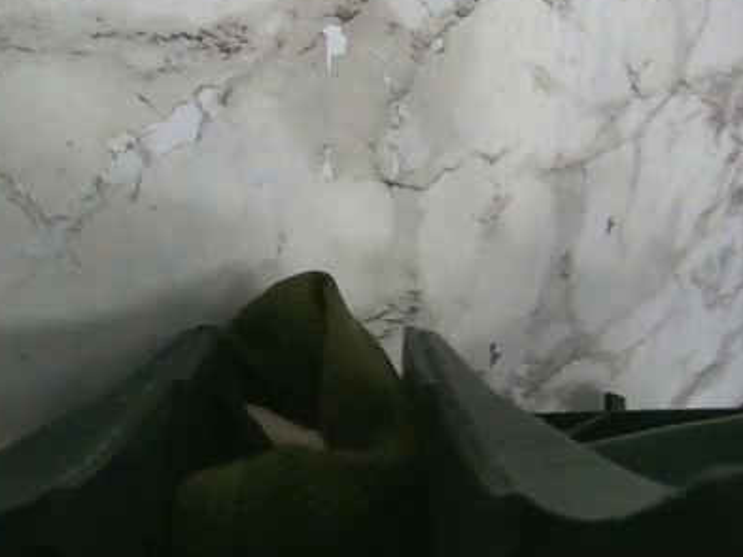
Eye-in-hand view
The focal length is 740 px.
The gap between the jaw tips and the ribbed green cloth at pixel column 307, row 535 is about 0.05 m.
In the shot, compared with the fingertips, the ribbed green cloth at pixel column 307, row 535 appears lower.
